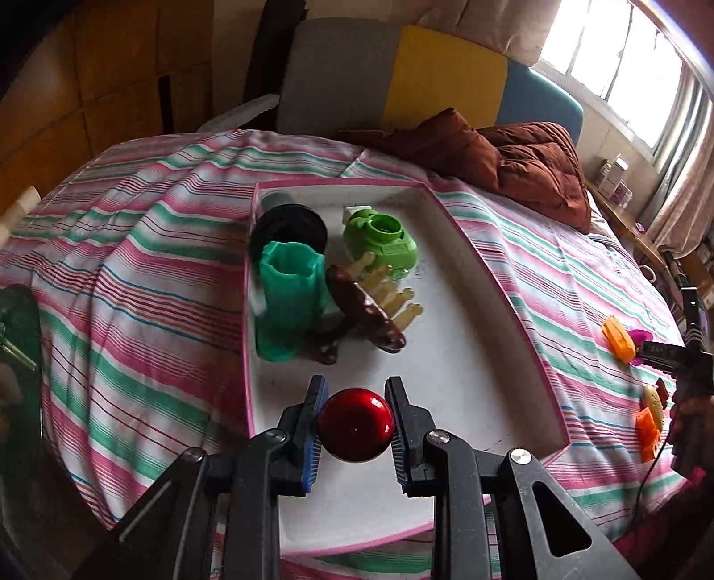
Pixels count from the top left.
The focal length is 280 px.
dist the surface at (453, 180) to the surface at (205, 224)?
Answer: 35 centimeters
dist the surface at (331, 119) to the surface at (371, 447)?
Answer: 99 centimeters
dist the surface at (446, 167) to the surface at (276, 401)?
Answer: 40 centimeters
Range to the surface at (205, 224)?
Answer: 24 centimeters
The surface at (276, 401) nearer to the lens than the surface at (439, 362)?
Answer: Yes
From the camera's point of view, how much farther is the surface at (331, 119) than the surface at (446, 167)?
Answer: 40 centimeters
